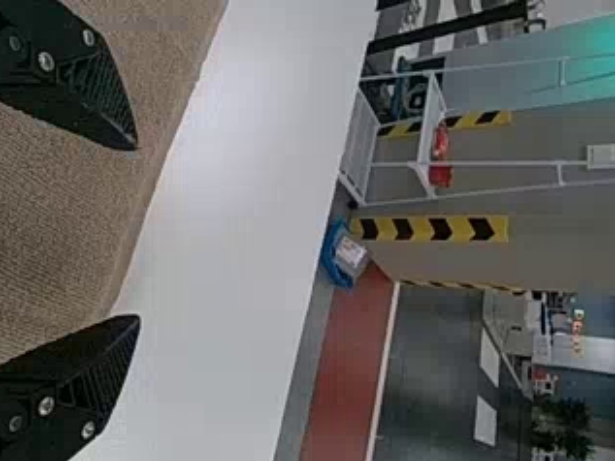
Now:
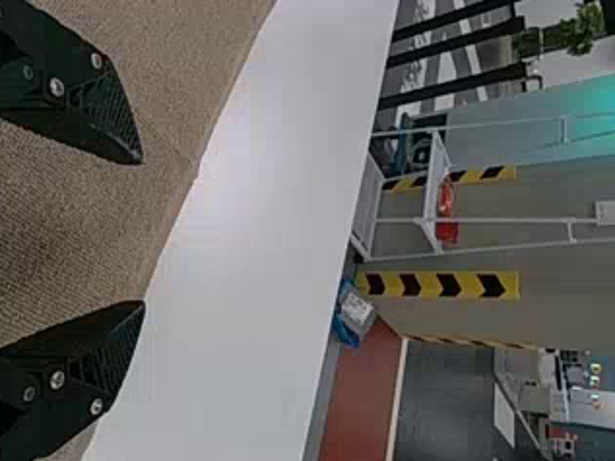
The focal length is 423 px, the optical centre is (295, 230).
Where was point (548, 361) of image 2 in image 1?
[534, 307]
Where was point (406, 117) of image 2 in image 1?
[403, 60]
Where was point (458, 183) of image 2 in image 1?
[453, 128]
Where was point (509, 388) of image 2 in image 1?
[495, 332]
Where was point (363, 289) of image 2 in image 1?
[357, 234]
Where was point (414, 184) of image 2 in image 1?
[409, 130]
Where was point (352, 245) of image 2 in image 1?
[346, 190]
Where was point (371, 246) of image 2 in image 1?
[366, 191]
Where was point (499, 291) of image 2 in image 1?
[488, 234]
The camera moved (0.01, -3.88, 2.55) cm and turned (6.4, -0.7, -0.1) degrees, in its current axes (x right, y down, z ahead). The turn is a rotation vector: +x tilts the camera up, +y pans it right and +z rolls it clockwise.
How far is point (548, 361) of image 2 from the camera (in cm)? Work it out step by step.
Match in image 1: (534, 307)
Lens distortion: small
Without the rotation = (534, 307) rotated by (-6.4, 0.7, 0.1) degrees = (547, 358)
Parallax in y = 358 − 361 = -3 px, too small to triangulate
Depth ≈ 712.8 cm
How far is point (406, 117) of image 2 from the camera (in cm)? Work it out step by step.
Match in image 1: (403, 60)
Lens distortion: small
Without the rotation = (403, 60) rotated by (-6.4, 0.7, 0.1) degrees = (405, 112)
Parallax in y = 112 − 117 = -5 px, too small to triangulate
Depth ≈ 281.0 cm
